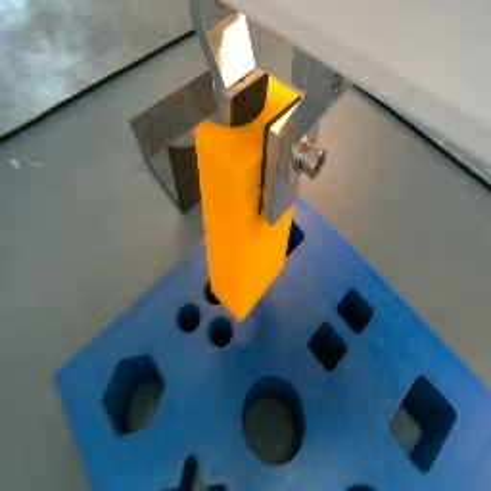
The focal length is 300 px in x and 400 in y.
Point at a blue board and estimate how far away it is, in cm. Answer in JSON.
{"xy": [346, 361], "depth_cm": 21.3}
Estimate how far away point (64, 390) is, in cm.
20.8
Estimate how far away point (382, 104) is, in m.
0.412
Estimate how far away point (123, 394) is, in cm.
23.3
